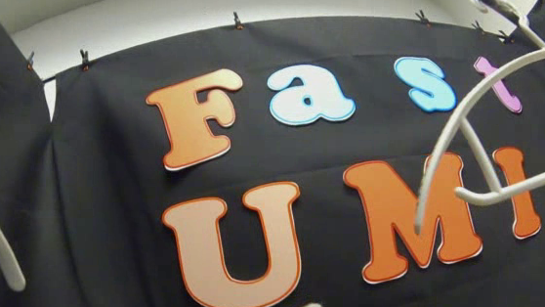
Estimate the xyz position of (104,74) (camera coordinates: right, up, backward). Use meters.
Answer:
(-0.543, 0.342, -0.944)

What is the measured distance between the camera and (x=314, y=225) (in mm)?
655

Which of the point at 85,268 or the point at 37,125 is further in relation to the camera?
the point at 37,125

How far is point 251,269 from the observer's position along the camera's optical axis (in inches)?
24.11

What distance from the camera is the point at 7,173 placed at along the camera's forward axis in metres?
0.55

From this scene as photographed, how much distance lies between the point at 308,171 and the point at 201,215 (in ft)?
0.90

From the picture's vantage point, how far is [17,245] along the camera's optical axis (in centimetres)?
48.0

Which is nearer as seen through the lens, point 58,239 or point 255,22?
point 58,239

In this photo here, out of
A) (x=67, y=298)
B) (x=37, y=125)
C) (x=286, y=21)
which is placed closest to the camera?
(x=67, y=298)

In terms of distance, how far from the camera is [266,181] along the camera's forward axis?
721 millimetres

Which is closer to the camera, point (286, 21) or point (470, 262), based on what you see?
point (470, 262)

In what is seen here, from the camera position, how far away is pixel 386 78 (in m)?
0.85

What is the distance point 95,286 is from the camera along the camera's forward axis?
58.8 cm

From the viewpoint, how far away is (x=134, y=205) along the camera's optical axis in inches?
28.57

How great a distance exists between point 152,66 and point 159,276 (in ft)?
2.42

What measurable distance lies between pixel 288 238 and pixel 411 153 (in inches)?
15.78

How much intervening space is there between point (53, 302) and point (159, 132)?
563 millimetres

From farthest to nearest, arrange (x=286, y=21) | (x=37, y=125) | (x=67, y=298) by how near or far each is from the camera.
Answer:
(x=286, y=21), (x=37, y=125), (x=67, y=298)

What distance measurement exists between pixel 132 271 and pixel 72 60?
3.291ft

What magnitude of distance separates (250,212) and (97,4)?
1835 mm

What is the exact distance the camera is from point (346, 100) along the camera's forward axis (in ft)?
2.72

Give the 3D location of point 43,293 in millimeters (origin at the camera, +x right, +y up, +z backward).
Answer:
(-488, -320, -471)

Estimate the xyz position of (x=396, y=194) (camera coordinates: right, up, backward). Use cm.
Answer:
(28.8, -8.9, -68.3)
